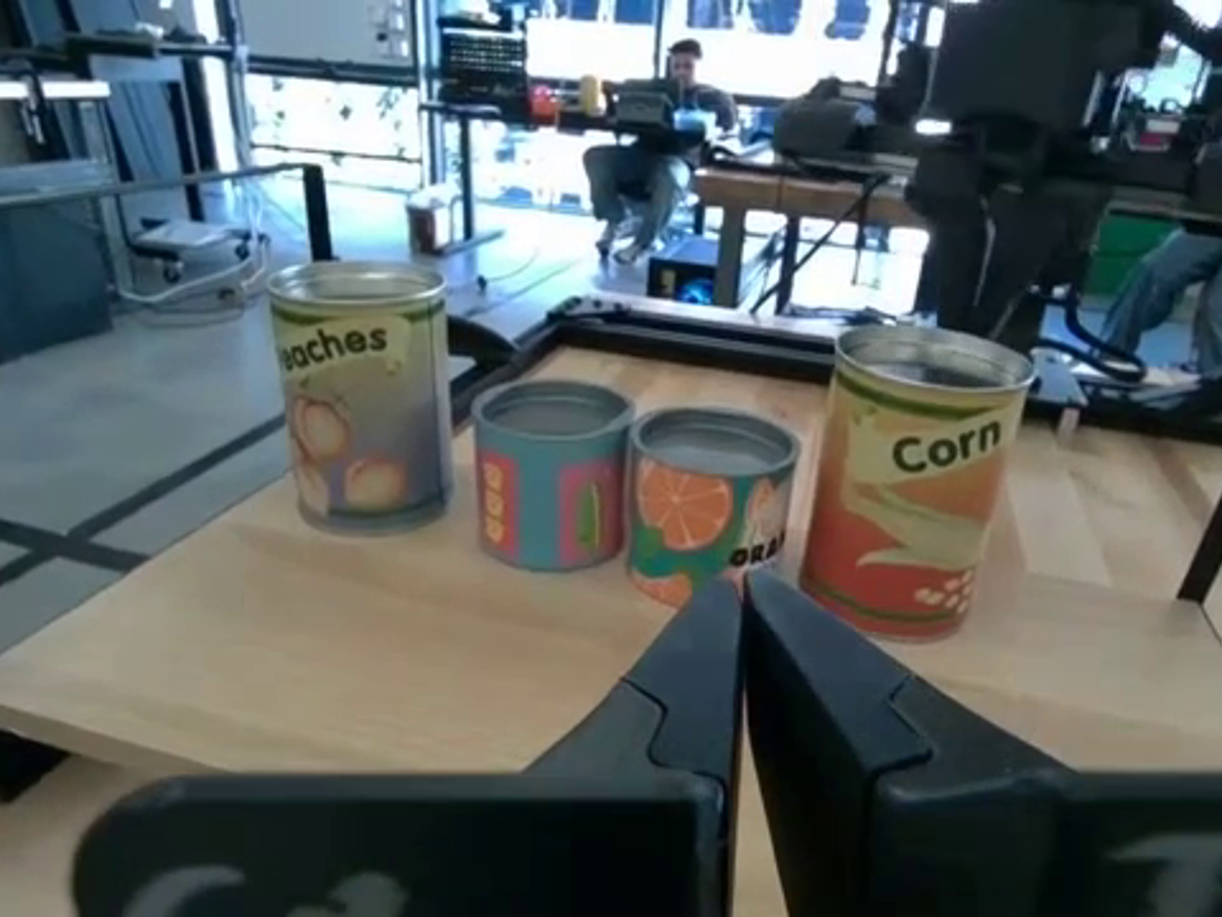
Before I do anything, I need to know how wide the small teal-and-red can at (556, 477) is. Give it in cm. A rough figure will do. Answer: That'd be about 6 cm.
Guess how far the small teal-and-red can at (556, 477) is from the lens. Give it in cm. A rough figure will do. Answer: Approximately 31 cm.
